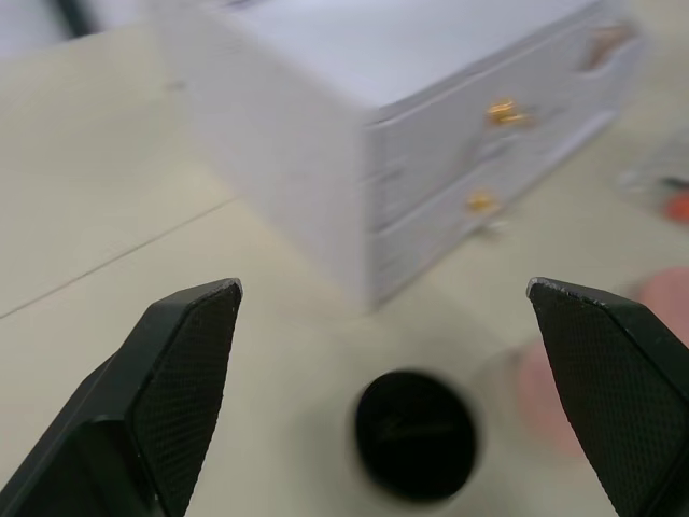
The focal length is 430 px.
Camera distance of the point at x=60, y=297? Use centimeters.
24.6
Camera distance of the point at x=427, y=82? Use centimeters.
15.4
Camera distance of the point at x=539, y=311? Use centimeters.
9.5
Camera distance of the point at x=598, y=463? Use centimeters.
7.2
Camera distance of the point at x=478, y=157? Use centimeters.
20.7
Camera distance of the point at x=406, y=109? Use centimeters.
15.3
